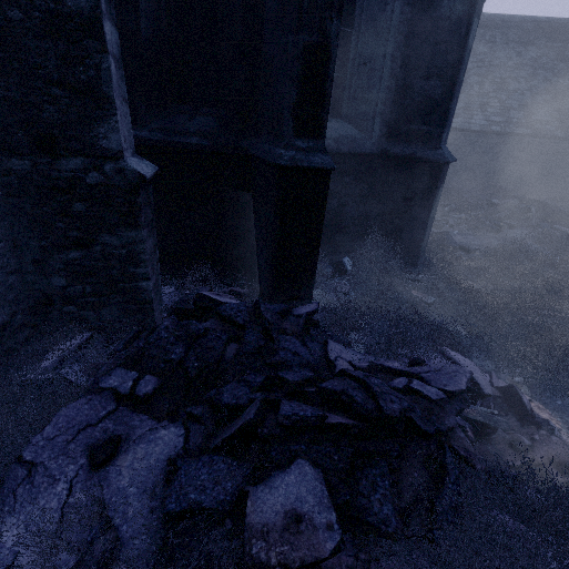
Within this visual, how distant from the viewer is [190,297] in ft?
17.0

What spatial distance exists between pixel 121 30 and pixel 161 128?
133 centimetres

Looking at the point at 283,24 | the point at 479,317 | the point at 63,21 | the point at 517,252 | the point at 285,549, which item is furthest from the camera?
the point at 517,252

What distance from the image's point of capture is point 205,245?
5561mm

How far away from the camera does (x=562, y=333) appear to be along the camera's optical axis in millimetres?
4935

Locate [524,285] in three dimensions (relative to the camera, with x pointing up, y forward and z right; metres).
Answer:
(0.00, 6.72, 4.47)

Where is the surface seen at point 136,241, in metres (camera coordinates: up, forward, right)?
(0.48, 3.79, -1.60)

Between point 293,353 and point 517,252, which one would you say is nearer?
point 293,353

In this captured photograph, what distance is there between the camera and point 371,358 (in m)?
4.29

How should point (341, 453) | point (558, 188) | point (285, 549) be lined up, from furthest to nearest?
1. point (558, 188)
2. point (341, 453)
3. point (285, 549)

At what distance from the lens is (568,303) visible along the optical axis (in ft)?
19.0

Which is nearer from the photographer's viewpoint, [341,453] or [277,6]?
[341,453]

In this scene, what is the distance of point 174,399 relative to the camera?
3229 mm

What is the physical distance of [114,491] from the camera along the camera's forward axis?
249 cm

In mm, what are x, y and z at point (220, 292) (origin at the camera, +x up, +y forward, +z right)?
(-103, 5239, -956)

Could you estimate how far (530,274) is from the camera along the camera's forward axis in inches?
264

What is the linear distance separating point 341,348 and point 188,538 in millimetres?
2443

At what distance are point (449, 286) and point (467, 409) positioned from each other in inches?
107

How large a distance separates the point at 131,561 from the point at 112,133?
3356mm

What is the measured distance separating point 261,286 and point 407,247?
10.8 feet

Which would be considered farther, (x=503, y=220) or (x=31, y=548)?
(x=503, y=220)

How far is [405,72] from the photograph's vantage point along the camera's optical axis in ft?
19.4

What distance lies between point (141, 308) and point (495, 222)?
11254 millimetres
